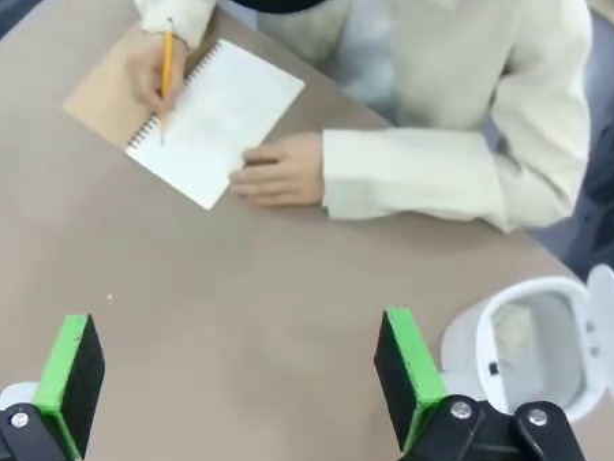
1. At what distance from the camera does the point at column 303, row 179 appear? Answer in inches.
Close to 21 inches.
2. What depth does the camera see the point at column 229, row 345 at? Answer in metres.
I'd estimate 0.54 metres.
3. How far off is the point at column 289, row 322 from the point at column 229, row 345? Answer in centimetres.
I get 7 centimetres.
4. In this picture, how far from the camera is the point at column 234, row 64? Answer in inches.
The point at column 234, row 64 sits about 25 inches away.
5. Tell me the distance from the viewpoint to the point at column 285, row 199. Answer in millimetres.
I'd estimate 562 millimetres.
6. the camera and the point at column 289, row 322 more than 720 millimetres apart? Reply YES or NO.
NO
